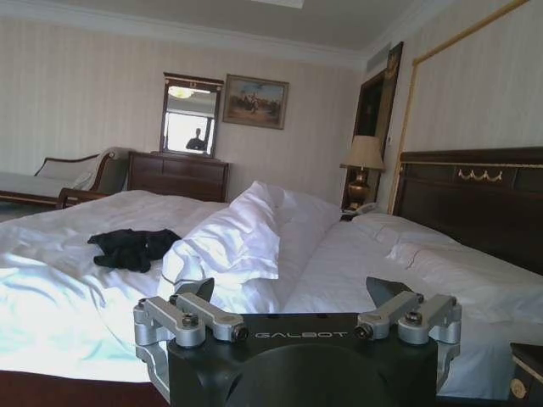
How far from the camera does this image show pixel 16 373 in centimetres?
79.7

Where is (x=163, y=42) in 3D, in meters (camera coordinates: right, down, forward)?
(-1.337, -2.022, 4.075)

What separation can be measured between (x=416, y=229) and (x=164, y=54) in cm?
362.6

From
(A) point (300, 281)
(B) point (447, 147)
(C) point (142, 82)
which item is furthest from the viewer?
(C) point (142, 82)

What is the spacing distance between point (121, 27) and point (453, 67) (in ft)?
12.251

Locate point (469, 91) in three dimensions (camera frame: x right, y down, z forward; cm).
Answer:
(120.8, -71.1, 203.9)

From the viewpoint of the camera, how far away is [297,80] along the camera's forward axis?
166.53 inches

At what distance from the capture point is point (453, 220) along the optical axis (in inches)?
78.36

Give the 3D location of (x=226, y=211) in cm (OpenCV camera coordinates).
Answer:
(-14.1, 1.1, 103.2)

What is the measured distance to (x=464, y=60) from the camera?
6.990ft

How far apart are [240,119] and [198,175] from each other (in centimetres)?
96.0

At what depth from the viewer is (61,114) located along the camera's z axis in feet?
13.563

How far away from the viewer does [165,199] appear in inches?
87.23

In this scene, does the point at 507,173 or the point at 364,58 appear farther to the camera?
the point at 364,58

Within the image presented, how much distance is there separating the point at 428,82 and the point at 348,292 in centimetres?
213.6

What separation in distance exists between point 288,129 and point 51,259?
3629 mm

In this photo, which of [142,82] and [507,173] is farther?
[142,82]

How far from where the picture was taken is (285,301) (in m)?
0.987

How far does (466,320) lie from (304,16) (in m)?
3.346

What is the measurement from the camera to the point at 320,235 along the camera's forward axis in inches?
67.43

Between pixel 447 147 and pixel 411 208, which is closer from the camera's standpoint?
pixel 447 147

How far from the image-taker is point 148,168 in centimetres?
384.6

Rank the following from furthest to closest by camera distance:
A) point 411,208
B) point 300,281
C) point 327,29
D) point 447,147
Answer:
point 327,29 → point 411,208 → point 447,147 → point 300,281
